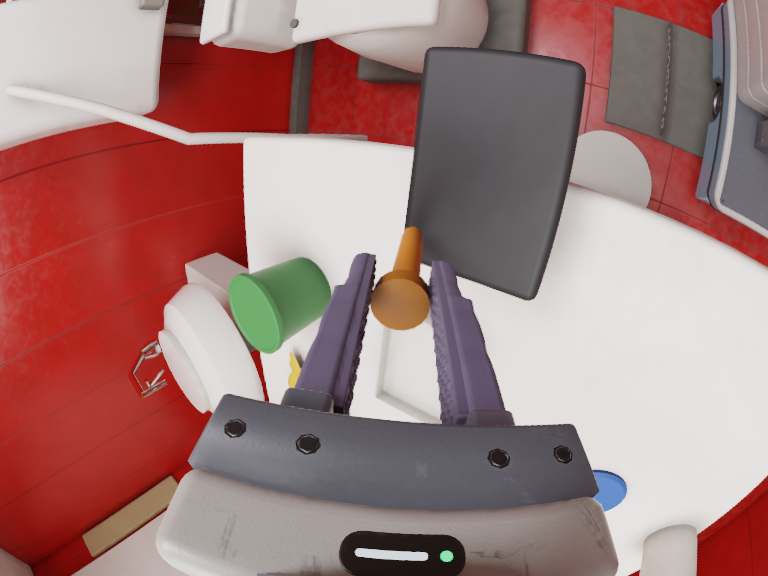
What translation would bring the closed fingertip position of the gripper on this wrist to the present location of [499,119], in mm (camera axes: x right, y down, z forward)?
(68, -105, 18)

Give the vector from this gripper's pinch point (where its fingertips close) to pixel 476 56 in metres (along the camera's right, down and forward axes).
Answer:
(0.054, -0.152, 0.006)

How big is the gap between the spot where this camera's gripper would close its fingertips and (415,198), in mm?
99

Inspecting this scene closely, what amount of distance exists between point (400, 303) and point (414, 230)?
0.320 ft

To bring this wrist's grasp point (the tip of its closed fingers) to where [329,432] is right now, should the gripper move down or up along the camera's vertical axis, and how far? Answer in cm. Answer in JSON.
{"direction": "down", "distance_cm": 3.7}

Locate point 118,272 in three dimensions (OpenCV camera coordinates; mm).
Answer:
(-1019, -59, 927)

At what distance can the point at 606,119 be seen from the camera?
29.74 inches

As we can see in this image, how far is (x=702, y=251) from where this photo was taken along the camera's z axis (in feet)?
0.59

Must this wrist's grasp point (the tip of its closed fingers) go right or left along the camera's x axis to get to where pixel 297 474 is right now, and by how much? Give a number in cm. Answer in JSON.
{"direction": "left", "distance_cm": 2.5}

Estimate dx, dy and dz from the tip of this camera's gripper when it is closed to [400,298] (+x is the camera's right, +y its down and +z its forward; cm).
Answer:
(-0.3, 1.3, -2.5)

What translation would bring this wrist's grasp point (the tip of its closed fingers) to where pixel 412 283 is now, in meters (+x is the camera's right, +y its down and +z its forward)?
(0.003, 0.007, -0.027)

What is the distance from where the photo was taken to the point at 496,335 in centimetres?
33.4

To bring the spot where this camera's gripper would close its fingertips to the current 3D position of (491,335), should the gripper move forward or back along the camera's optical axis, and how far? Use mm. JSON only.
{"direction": "forward", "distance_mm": 170}

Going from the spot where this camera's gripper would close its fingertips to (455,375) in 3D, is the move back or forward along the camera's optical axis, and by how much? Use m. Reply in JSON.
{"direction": "back", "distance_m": 0.078}

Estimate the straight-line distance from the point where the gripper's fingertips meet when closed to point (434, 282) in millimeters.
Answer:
25

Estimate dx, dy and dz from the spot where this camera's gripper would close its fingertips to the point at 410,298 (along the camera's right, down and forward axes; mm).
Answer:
(2, 13, -25)

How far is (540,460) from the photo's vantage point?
0.172ft

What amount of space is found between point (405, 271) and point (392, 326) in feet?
0.09

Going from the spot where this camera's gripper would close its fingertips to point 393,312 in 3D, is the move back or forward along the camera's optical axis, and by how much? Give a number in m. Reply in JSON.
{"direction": "back", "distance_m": 0.022}
